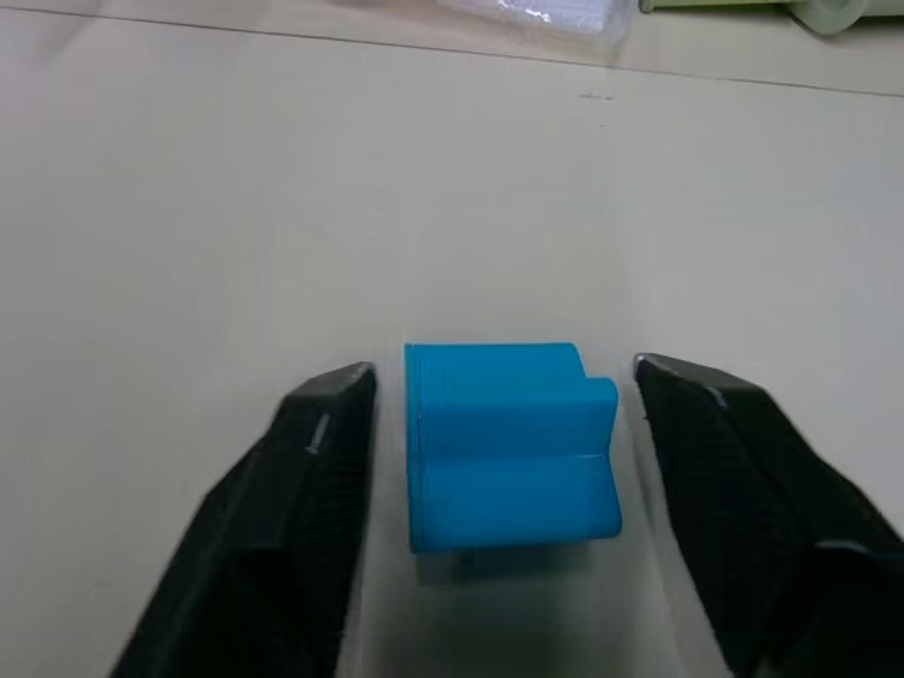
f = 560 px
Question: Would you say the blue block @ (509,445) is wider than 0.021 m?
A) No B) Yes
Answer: B

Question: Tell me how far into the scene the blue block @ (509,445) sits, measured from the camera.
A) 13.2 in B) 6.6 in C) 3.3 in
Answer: C

